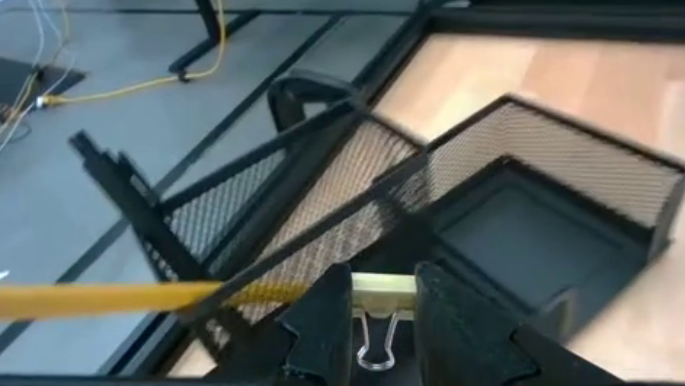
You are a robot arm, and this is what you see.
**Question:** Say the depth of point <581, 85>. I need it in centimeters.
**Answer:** 34.6

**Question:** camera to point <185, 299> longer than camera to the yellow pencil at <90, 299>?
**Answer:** Yes.

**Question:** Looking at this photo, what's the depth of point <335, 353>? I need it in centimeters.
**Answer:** 6.5

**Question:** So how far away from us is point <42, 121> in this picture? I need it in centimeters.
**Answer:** 239.9

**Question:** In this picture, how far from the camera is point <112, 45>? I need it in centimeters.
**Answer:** 299.7

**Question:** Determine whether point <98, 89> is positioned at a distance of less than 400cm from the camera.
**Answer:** Yes.

